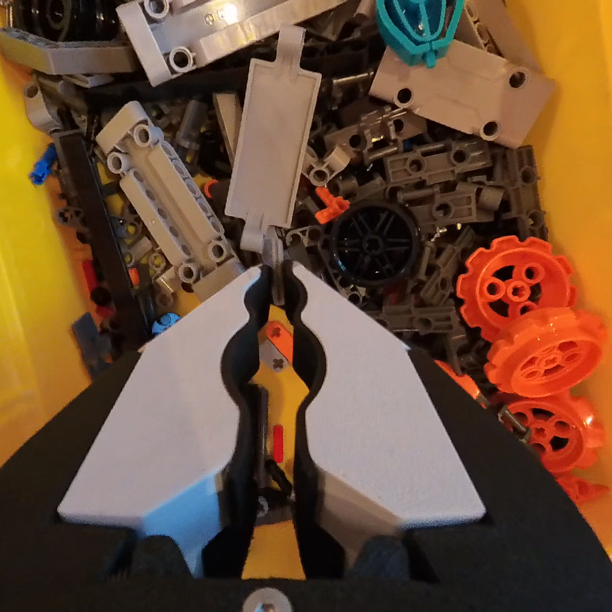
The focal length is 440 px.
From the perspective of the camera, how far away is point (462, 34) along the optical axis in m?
0.153

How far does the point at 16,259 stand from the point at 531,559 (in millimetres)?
156

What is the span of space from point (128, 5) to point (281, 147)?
6.3 centimetres

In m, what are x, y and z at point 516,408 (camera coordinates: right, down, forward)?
(0.081, 0.040, 0.177)

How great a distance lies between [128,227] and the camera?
0.174m

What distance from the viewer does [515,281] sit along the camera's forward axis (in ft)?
0.543

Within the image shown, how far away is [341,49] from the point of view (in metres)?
0.149

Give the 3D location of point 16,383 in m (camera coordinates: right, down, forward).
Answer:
(-0.089, 0.024, 0.131)

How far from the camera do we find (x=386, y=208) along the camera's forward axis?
0.493ft

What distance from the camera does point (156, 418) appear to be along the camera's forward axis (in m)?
0.079

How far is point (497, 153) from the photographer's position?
0.549ft

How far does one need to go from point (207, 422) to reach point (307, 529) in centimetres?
12.0

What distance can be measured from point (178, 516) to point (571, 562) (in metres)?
0.055

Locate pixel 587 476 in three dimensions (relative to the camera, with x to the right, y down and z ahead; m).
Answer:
(0.110, 0.067, 0.181)

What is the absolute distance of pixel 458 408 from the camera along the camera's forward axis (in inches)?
3.27

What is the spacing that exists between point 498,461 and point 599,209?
11.2 centimetres

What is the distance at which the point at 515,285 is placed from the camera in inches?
6.40
